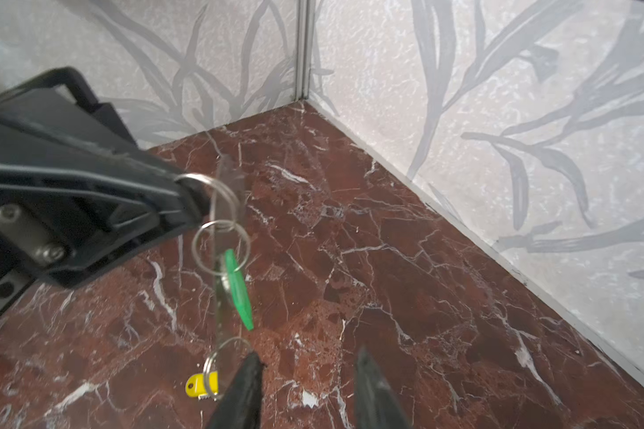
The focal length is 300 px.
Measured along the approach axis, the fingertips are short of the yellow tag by 16 centimeters.
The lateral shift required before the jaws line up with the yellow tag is 13 centimeters to the left.
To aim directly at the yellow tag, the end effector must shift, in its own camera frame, down.
